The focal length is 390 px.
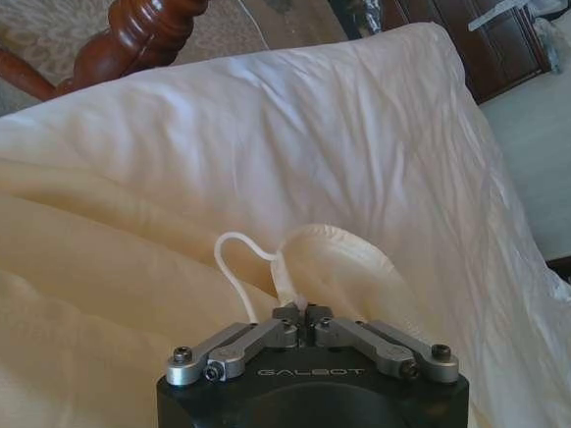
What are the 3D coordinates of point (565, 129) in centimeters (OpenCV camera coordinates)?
(210.3, -63.7, 294.2)

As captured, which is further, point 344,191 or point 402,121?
point 402,121

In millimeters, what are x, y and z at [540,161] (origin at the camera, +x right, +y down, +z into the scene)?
(2022, -417, 3103)

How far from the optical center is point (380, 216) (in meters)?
0.497

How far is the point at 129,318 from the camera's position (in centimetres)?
16.8

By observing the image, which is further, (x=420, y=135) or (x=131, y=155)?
(x=420, y=135)

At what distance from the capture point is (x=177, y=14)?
506 millimetres

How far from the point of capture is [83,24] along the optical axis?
3.383 ft

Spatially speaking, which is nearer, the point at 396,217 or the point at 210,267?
the point at 210,267

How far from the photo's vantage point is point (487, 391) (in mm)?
581

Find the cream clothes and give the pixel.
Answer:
(336, 254)

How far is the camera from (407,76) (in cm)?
79.6

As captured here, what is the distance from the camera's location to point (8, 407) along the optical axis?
0.118 meters

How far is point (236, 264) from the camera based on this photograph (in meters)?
0.242

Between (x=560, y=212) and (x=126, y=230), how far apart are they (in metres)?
3.798

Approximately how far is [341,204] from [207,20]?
1.301 meters

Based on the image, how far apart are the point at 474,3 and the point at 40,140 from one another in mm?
2893

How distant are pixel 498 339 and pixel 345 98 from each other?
493mm
